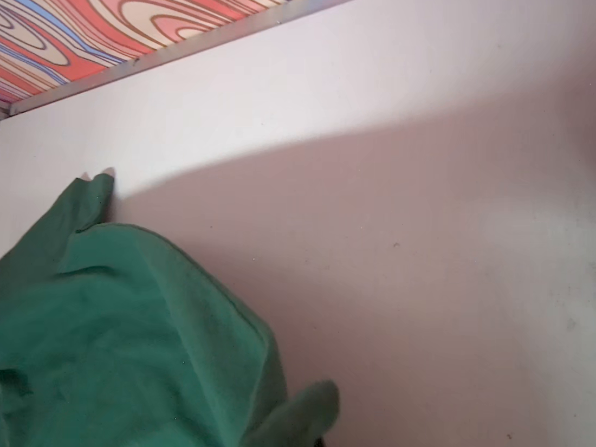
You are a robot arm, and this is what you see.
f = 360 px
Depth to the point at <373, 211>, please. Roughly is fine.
roughly 25 centimeters
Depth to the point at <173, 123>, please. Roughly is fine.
roughly 37 centimeters
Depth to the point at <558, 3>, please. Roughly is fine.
roughly 21 centimeters
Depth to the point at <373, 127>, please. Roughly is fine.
roughly 26 centimeters
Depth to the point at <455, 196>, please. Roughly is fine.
roughly 22 centimeters
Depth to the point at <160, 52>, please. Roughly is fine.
roughly 44 centimeters
